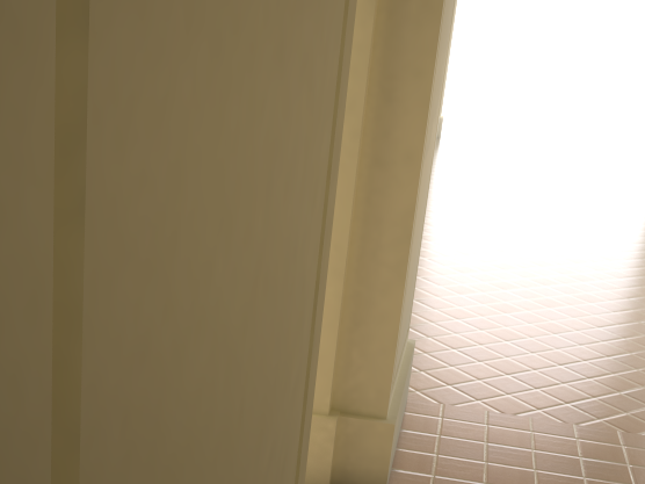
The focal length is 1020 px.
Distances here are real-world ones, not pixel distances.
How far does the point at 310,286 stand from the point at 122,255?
3.29 feet

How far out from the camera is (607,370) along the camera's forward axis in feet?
25.7

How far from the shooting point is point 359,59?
4.85 metres

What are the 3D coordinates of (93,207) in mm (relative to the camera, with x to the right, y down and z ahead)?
(-150, -21, 693)

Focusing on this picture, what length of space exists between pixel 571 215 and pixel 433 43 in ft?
33.2

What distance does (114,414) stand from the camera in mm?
783

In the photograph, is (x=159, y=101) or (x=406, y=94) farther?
(x=406, y=94)

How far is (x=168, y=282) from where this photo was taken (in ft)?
2.92

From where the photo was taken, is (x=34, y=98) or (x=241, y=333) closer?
(x=34, y=98)

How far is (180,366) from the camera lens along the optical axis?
0.96 metres

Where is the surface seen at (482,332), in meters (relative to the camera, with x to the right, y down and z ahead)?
(1.34, 0.75, 8.47)

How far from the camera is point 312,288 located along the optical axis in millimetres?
1785

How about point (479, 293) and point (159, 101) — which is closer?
point (159, 101)

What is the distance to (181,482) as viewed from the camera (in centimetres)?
102

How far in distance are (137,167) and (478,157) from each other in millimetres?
18990

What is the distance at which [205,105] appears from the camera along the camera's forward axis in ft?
3.09

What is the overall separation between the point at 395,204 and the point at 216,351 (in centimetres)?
400

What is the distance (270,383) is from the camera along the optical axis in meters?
1.48

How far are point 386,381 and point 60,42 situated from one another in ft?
15.4

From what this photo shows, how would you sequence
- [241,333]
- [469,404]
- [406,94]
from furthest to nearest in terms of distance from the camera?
1. [469,404]
2. [406,94]
3. [241,333]

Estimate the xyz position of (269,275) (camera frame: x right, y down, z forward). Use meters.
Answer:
(-0.07, 0.05, 1.36)

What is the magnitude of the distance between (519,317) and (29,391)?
8.67 meters

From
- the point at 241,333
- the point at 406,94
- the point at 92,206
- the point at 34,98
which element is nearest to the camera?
the point at 34,98
